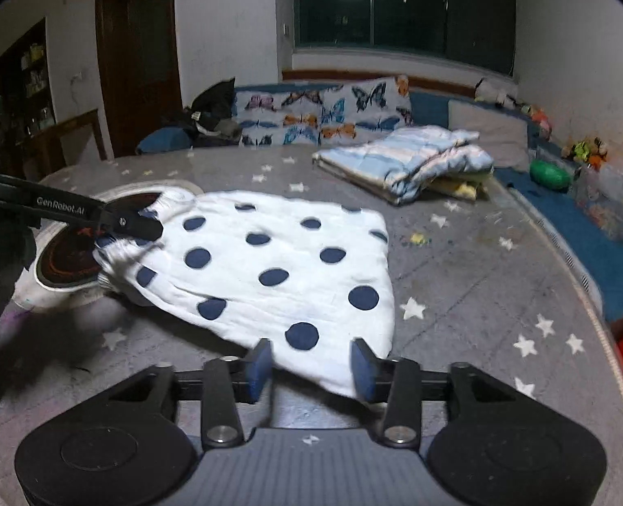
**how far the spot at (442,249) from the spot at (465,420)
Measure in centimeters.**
approx. 25.1 centimeters

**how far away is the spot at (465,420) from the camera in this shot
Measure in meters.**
approx. 0.053 meters

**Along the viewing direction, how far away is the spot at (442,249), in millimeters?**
approx. 282 millimeters

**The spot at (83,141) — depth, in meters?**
approx. 2.331 meters

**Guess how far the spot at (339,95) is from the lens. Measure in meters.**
approx. 1.724 meters

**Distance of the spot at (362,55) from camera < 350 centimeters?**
yes

